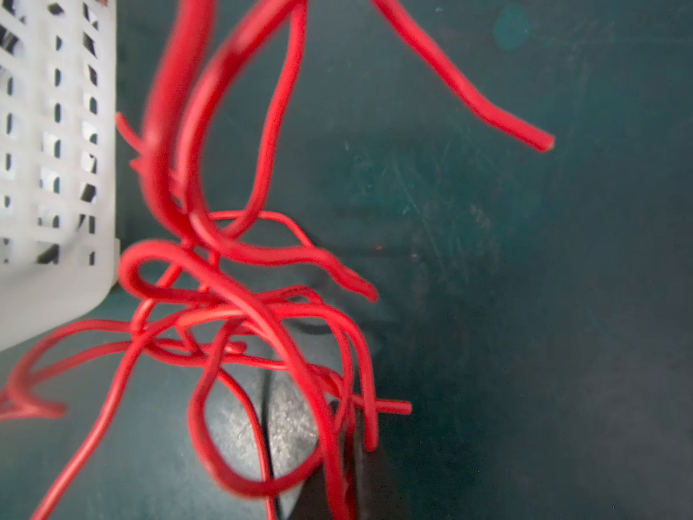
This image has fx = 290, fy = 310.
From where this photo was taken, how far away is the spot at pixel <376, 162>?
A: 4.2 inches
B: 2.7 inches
A
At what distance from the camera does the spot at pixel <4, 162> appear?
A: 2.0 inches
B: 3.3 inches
B
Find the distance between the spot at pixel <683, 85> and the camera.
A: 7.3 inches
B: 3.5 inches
B
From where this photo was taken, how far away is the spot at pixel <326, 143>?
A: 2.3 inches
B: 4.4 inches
B
